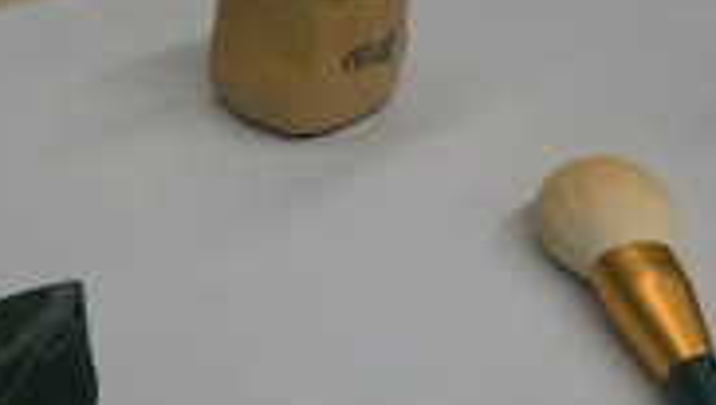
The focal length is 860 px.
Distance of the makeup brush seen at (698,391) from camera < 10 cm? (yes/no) no
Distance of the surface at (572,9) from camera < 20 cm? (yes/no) no
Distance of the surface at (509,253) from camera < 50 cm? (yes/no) yes
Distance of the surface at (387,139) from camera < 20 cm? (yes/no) no
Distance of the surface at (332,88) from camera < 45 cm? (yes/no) yes
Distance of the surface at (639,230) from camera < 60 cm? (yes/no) yes
